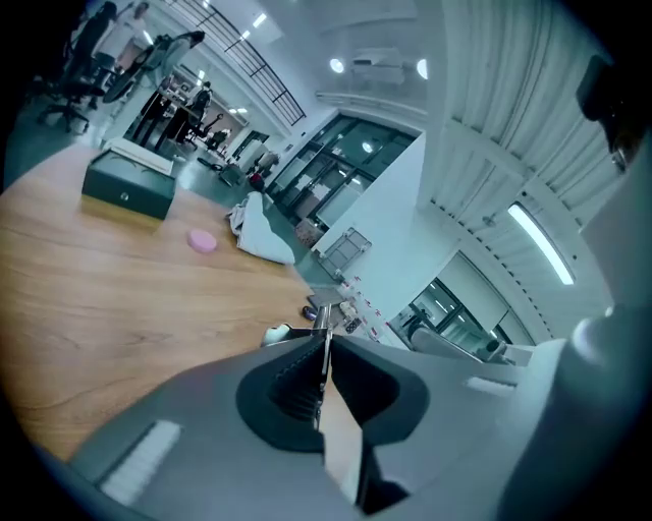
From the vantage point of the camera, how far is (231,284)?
1.197 feet

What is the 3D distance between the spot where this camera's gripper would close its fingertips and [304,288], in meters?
0.569

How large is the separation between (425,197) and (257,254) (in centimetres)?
303.4

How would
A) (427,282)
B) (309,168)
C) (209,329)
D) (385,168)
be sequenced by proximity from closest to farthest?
(209,329), (427,282), (385,168), (309,168)

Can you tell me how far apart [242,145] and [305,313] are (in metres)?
8.722

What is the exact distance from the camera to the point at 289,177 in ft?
15.886

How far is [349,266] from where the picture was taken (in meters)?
3.180

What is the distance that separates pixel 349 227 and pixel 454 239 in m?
2.181

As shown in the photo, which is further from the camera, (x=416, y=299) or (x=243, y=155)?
(x=243, y=155)

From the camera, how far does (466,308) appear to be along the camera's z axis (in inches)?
93.44

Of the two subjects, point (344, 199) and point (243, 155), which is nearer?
point (344, 199)

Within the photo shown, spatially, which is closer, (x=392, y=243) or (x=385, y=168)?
(x=392, y=243)

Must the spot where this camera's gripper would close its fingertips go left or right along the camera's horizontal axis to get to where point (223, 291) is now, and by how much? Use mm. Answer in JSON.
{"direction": "left", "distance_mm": 252}

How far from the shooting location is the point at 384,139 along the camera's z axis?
12.362ft

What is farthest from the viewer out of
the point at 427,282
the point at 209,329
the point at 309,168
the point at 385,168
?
the point at 309,168

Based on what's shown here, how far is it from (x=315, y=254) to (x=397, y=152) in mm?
3701

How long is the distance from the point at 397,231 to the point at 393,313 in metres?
1.638

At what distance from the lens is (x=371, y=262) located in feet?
9.960

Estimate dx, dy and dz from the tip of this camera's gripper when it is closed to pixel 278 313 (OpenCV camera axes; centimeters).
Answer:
(-14.2, 10.1, 30.6)

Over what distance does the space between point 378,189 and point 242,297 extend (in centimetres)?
359.7

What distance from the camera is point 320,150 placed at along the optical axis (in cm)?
448.3

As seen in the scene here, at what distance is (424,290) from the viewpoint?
270.5cm

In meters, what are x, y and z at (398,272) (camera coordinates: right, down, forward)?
(1.420, 0.238, 2.807)

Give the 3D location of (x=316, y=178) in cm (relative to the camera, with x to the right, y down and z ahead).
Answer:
(-28.2, -250.3, 438.1)

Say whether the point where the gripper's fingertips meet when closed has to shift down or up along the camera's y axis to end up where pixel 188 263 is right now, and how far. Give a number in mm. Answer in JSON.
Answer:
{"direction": "up", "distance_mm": 46}

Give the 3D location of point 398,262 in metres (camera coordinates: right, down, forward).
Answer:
(1.433, 0.040, 2.837)

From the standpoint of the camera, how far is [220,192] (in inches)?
84.55
